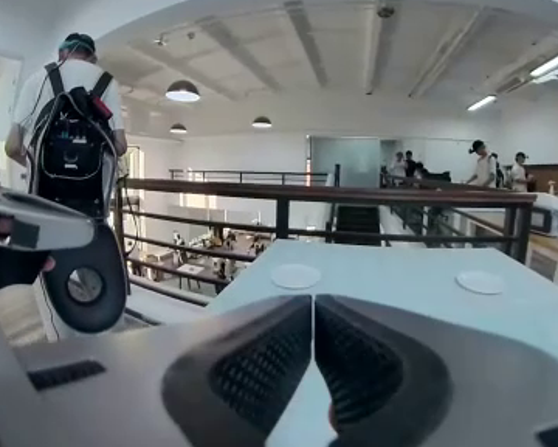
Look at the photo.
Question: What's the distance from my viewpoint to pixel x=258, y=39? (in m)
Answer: roughly 3.818 m

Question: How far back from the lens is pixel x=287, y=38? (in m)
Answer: roughly 3.701 m

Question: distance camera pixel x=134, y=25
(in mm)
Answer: roughly 1235 mm

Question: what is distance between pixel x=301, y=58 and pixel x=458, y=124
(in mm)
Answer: roughly 4547 mm

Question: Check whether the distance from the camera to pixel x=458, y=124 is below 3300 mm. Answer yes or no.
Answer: no

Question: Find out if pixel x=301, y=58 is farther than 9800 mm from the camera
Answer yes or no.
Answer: no

